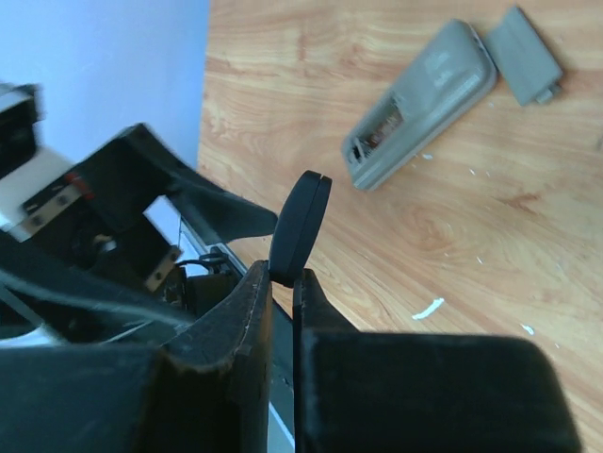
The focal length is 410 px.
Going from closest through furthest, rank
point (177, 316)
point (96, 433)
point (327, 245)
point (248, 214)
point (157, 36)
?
point (96, 433) → point (177, 316) → point (248, 214) → point (327, 245) → point (157, 36)

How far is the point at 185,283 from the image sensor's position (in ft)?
1.709

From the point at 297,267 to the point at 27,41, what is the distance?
0.675 metres

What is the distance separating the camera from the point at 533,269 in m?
0.218

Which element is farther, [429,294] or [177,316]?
[429,294]

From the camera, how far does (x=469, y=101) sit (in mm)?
240

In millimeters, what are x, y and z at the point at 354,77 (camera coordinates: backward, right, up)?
(-344, 45, 127)

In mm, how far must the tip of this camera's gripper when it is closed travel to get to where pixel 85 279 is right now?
118

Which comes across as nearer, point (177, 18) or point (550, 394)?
point (550, 394)

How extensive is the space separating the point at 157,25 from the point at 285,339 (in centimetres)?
72.2

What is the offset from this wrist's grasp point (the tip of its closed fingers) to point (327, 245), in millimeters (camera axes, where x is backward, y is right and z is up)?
(-236, 31, -1)

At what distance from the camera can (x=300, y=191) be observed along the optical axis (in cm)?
14.0

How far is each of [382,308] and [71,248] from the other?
0.225 metres

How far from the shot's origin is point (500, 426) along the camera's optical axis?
0.030m

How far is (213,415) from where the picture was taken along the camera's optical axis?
0.049 m

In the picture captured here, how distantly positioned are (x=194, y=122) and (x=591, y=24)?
0.661 m

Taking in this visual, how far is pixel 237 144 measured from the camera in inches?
22.31

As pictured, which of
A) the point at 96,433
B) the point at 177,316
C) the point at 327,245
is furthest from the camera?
the point at 327,245

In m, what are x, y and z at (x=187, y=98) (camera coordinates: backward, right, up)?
(-0.729, -0.206, 0.231)

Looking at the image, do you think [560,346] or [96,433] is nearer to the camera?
[96,433]

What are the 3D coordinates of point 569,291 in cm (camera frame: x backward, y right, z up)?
(-20.3, 13.6, -3.3)

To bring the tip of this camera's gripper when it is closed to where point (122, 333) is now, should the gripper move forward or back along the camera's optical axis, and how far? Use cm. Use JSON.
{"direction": "forward", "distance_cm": 7.0}

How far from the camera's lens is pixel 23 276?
0.628ft

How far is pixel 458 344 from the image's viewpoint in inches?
1.34

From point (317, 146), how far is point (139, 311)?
0.249 m

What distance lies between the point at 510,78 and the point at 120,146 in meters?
0.242

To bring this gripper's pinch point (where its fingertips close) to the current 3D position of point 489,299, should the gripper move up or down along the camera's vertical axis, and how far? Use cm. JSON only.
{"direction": "down", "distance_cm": 2.7}
